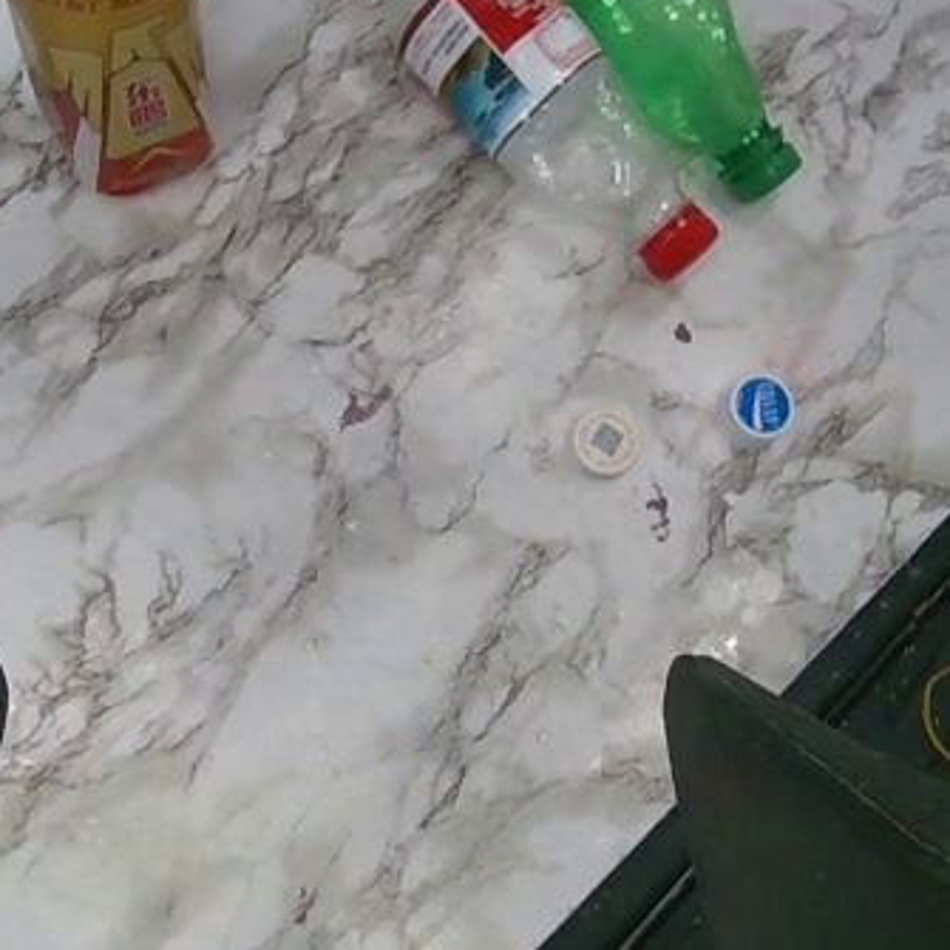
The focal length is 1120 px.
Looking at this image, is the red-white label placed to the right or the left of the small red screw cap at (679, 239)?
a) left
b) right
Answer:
a)
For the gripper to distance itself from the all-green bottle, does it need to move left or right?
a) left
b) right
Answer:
a)
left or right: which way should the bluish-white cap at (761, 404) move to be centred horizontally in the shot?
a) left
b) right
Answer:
a)
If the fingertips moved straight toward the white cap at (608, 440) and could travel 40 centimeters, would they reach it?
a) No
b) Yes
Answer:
b)
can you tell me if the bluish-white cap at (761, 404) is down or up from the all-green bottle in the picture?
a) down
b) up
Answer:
a)
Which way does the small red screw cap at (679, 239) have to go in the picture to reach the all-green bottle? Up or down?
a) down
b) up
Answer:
b)
